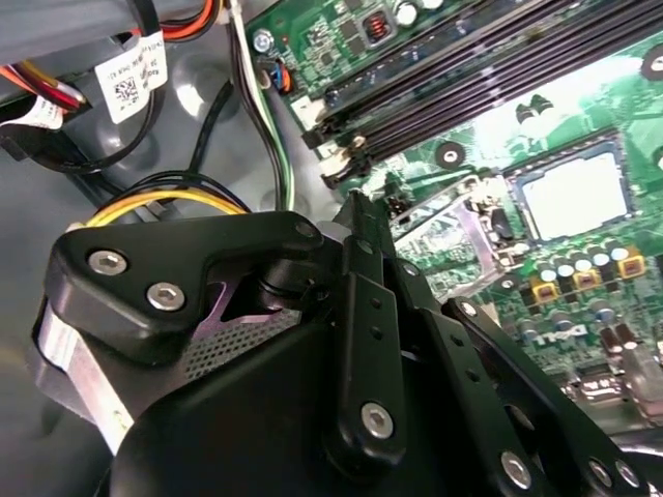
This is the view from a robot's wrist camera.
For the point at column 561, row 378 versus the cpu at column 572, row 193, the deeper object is the point at column 561, row 378.
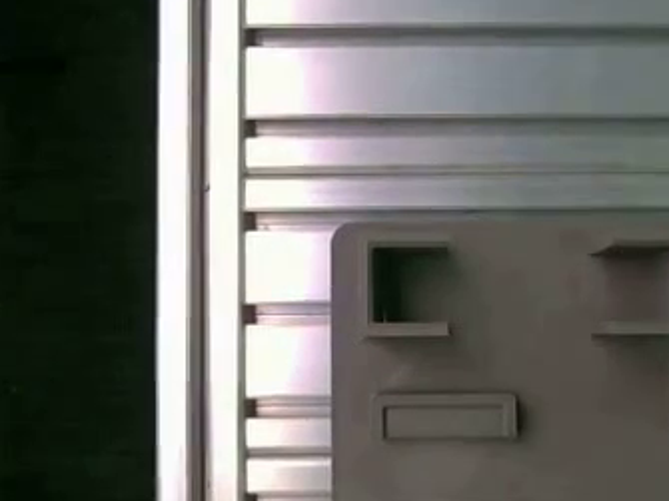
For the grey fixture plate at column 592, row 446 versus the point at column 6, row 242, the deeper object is the point at column 6, row 242.
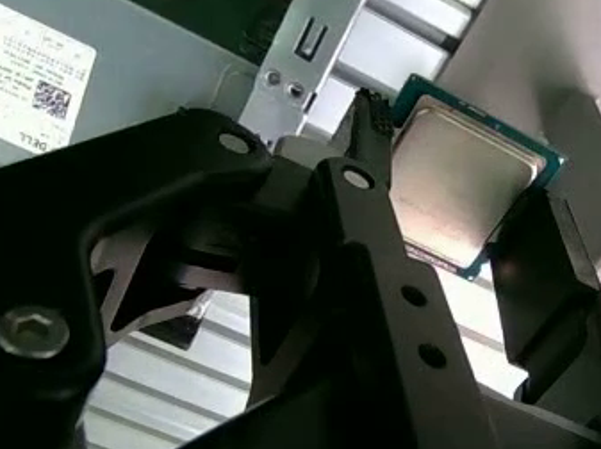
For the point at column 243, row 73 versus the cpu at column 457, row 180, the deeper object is the point at column 243, row 73.
